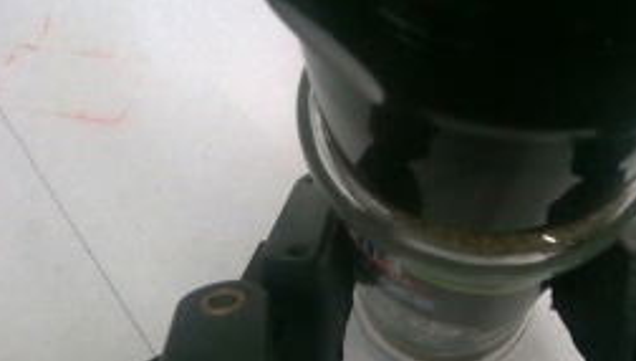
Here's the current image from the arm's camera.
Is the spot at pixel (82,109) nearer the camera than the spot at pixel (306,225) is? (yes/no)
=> No.
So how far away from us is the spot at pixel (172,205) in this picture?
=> 0.149 meters.
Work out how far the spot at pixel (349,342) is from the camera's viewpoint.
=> 0.115 meters.
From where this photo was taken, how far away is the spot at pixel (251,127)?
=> 0.157 meters.
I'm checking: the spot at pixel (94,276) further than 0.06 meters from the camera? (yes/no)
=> Yes.
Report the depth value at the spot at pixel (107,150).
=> 0.159 meters.
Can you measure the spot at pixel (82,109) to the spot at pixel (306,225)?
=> 0.113 meters.
